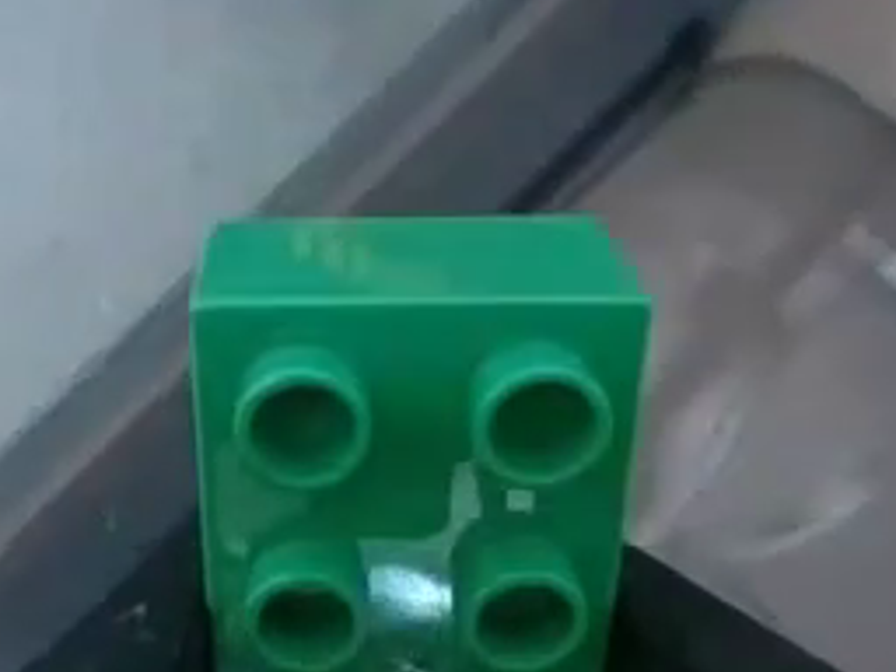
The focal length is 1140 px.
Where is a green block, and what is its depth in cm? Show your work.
Position in the image: (414, 656)
Edge pixels: (204, 589), (617, 589)
Size in pixels = 617 - 204 = 413 px
True size ~ 3.1 cm
Depth = focal length * true size / size in pixels = 1140 * 3.1 / 413 = 8.6 cm
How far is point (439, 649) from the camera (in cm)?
8.9
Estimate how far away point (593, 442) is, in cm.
7.8
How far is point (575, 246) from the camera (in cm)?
8.5
